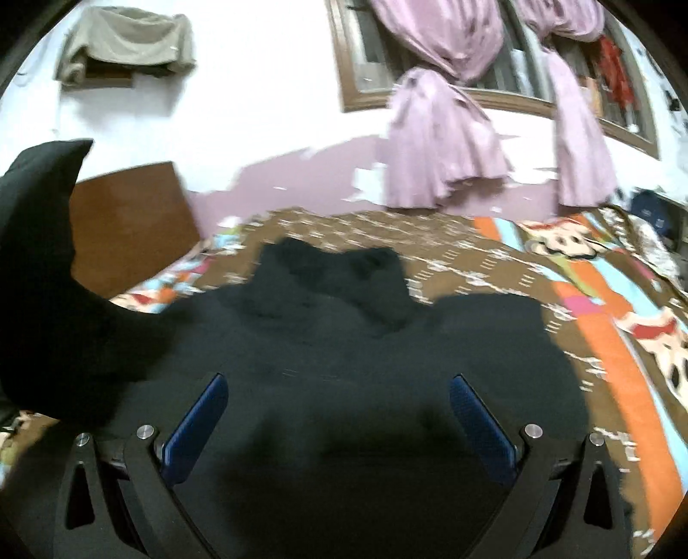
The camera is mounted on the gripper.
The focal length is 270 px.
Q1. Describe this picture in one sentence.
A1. A gripper with two blue-padded fingers faces a piece of black clothing laid out on a bed with a colorful patterned cover, with a window and pink curtains on the wall behind.

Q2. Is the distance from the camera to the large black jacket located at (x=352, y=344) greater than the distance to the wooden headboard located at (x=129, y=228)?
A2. no

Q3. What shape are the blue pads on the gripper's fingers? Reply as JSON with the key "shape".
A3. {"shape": "rectangular"}

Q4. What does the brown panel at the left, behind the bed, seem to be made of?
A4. Wood

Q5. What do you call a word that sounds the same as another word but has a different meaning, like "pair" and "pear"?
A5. It is called a homophone.

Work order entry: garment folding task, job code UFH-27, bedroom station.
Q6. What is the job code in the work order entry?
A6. UFH-27

